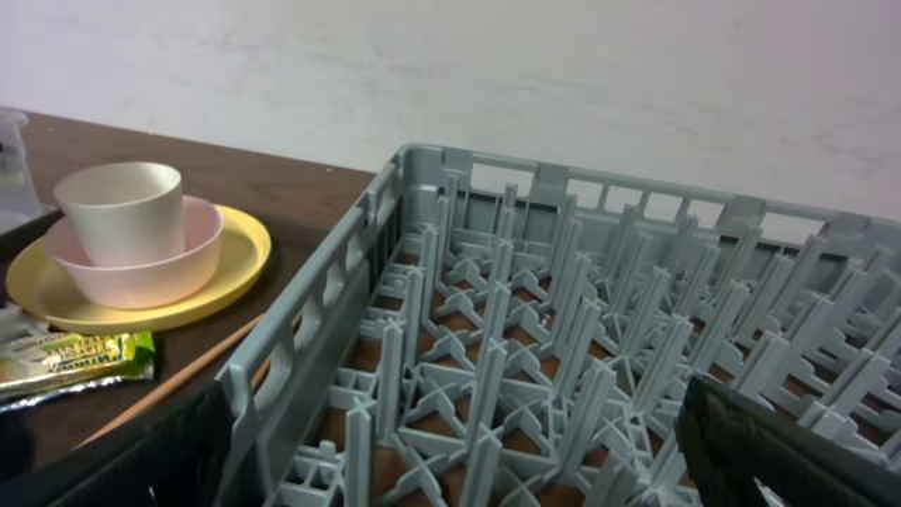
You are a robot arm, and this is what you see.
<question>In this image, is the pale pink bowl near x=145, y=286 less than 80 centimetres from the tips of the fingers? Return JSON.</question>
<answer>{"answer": true}</answer>
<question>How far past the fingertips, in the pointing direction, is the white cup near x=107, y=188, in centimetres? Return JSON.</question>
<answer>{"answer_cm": 25.1}</answer>
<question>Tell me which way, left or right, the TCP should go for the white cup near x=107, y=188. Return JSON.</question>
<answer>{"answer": "left"}</answer>
